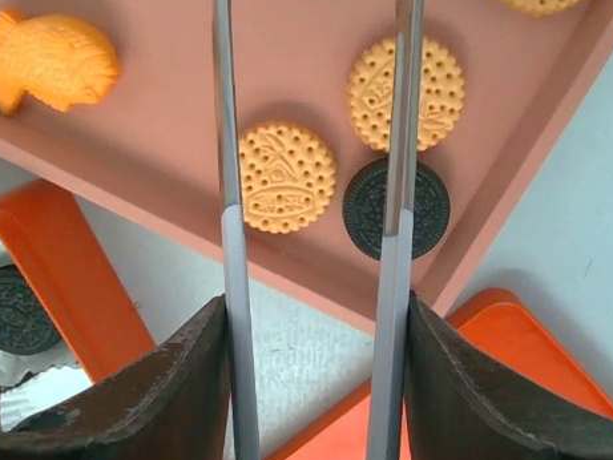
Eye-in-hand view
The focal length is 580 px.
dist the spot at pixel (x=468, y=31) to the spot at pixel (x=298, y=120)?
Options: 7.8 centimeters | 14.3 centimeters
7.8 centimeters
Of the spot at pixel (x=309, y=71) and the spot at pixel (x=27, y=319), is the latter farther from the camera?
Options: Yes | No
Yes
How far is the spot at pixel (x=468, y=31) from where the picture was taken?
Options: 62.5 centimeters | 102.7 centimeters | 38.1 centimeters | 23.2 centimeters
23.2 centimeters
